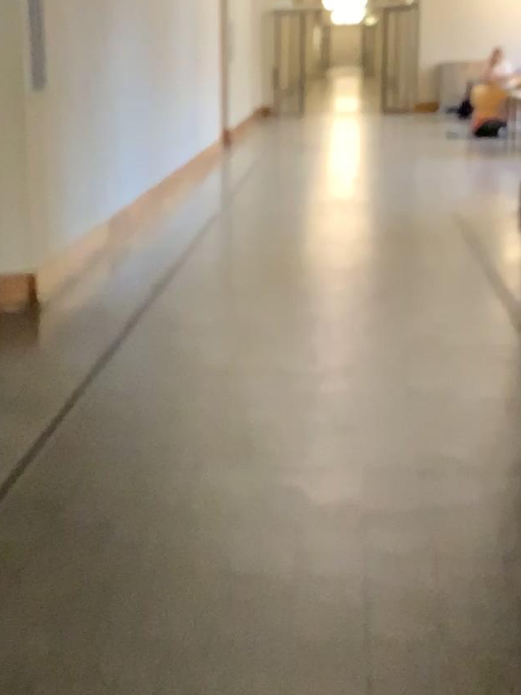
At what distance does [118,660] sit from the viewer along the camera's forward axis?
3287 millimetres

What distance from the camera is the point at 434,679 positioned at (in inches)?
126

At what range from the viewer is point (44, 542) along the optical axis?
4051 mm

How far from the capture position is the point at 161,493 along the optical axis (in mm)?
4488

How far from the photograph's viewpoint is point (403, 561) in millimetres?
3913
